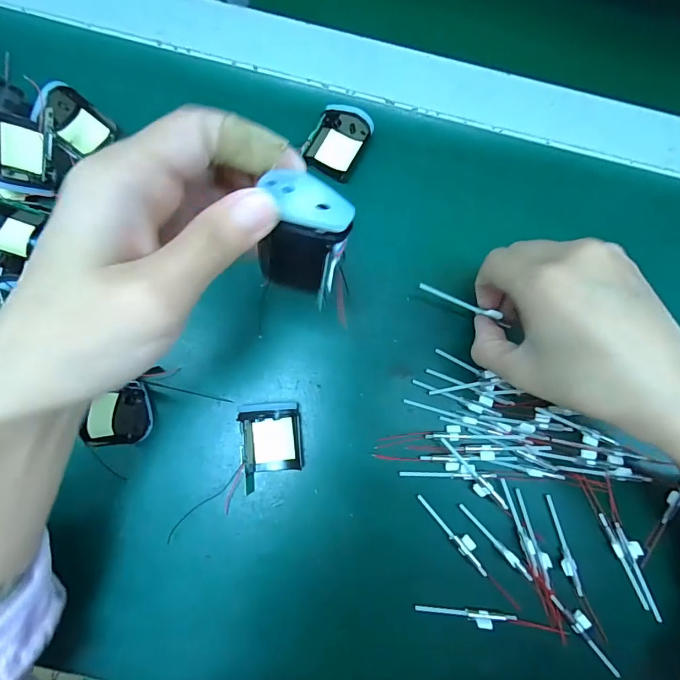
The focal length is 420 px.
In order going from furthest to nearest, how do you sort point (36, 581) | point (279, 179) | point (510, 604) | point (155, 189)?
point (510, 604)
point (36, 581)
point (279, 179)
point (155, 189)

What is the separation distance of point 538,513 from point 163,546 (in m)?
0.231

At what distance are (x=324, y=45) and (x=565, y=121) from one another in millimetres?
182

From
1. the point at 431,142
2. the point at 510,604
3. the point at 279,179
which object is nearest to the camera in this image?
the point at 279,179

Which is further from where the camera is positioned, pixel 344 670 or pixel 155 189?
pixel 344 670

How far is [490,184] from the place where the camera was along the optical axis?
306 mm

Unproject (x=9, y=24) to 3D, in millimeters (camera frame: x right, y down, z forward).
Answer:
(-230, -220, 292)

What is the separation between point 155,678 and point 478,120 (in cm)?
41.1

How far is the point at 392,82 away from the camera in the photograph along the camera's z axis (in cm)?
30.1

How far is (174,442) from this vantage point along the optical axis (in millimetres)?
265

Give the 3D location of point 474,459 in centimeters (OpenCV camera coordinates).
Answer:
(8.4, 7.5, 26.2)

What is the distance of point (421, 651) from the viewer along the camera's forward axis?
0.853 ft

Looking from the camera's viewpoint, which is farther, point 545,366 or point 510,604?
point 510,604

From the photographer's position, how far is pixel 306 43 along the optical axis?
0.303m

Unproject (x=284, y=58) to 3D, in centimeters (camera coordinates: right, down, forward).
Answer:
(-4.0, -20.1, 30.0)

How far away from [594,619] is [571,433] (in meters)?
0.108

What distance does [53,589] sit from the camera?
0.205 meters

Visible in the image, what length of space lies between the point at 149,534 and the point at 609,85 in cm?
52.0

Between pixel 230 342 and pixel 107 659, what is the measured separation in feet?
0.640

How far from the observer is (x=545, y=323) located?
0.196 m

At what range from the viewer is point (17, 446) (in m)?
0.144

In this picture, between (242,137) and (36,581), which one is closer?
(242,137)

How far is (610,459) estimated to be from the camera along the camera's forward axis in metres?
0.267
